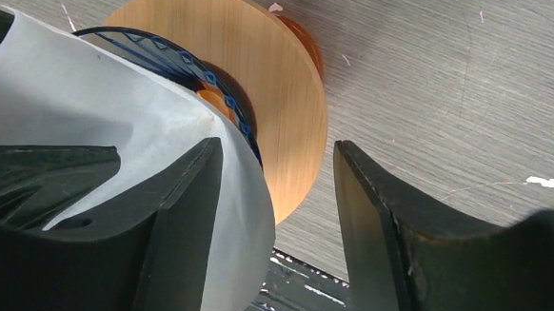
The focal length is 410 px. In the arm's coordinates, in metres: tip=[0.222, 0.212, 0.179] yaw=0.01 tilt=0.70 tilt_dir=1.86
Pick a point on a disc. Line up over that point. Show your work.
Disc: pixel (266, 74)
Where the gripper would land: (289, 128)
Error right in the image ≈ -0.010 m
Error up in the image ≈ 0.023 m
Image right, in the arm's axes = (cos(yaw), sin(yaw)) = (cos(0.01), sin(0.01)) = (1.000, 0.010)
Image up, in the arm's axes = (-sin(yaw), cos(yaw)) = (-0.010, 1.000)
Move = error right × image right + error up × image up = -0.010 × (1.000, 0.010) + 0.023 × (-0.010, 1.000) = (-0.010, 0.023) m
Target = tip + move = (0.222, 0.212) + (-0.010, 0.023) = (0.212, 0.235) m
Length of the move = √((-0.010)² + 0.023²) = 0.025 m
Lined up to begin with (within 0.02 m)? 0.025 ≥ 0.02, so no
